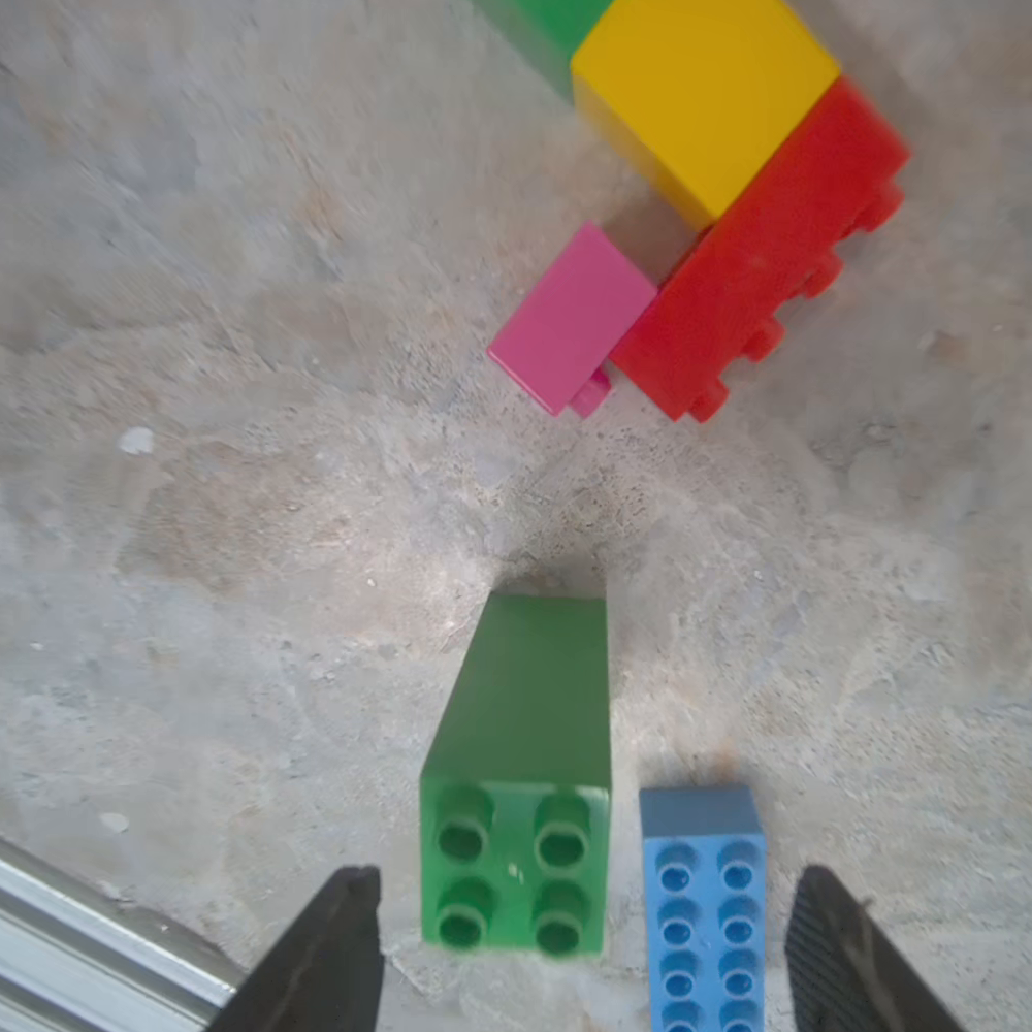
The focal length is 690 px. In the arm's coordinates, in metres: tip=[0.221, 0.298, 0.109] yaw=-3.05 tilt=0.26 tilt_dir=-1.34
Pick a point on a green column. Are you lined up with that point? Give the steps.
Green column: at (523, 703)
Spot straight below the gripper: (590, 801)
Gap right in the picture ≈ -0.014 m
Gap up in the picture ≈ 0.004 m
Picture right, in the arm's axes = (cos(yaw), sin(yaw)) = (cos(-3.05), sin(-3.05)) = (-0.996, -0.091)
Picture up, in the arm's axes = (-sin(yaw), cos(yaw)) = (0.091, -0.996)
Move = gap right × picture right + gap up × picture up = -0.014 × (-0.996, -0.091) + 0.004 × (0.091, -0.996) = (0.014, -0.003) m
New position = tip + move = (0.221, 0.298) + (0.014, -0.003) = (0.235, 0.295) m
Distance to move = √(0.014² + (-0.003)²) = 0.014 m
Lined up (within 0.02 m)? 0.014 < 0.02, so yes
